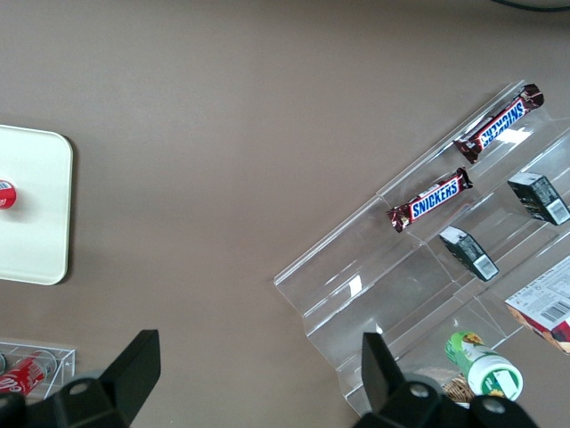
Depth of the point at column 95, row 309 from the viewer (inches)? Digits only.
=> 24.7
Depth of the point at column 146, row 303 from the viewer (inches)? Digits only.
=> 24.6
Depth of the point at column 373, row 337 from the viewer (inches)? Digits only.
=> 5.2
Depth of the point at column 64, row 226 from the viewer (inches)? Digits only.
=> 23.9
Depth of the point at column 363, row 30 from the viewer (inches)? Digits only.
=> 22.1
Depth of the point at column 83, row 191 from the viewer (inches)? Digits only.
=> 23.7
